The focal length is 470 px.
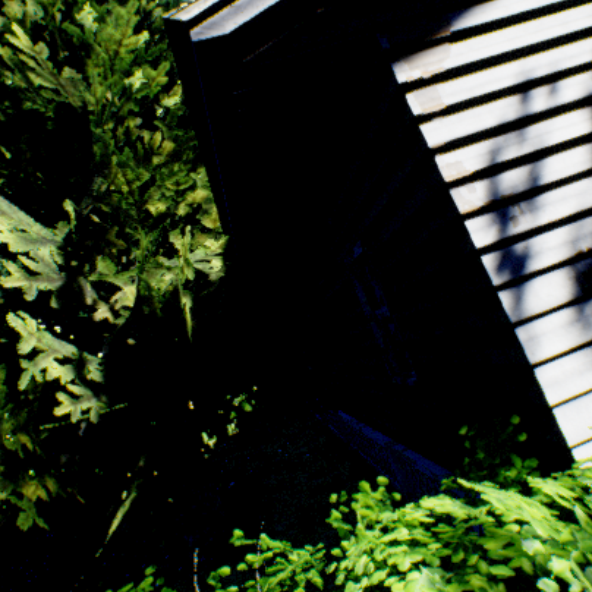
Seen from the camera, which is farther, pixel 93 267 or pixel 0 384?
pixel 93 267

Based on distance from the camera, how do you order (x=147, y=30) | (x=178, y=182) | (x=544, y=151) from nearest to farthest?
(x=544, y=151), (x=178, y=182), (x=147, y=30)

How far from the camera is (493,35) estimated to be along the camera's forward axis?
9.97ft

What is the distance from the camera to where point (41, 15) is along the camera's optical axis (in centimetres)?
876

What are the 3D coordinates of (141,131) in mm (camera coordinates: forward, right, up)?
(8341, -2869, 3082)

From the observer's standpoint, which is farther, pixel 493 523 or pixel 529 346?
pixel 529 346

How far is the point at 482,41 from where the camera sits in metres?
3.03

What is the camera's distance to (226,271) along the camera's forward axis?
7.41m

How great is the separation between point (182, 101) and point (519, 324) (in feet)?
29.7

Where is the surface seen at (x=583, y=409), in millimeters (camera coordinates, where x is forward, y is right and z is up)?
(2726, 1601, -612)

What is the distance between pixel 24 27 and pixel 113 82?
239 centimetres

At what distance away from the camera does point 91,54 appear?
7.71 meters

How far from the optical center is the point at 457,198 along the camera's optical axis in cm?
285

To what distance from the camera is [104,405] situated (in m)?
6.71

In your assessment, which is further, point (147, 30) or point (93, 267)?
point (147, 30)

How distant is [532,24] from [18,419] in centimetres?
650

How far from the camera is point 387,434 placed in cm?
722

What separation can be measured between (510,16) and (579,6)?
0.52 metres

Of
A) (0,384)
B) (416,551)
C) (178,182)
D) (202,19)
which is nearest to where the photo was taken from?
(416,551)

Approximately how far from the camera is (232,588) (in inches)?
81.5

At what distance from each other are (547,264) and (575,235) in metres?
0.27

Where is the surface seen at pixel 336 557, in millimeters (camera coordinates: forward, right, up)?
(6788, 535, -3480)

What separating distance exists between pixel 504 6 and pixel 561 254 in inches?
69.9
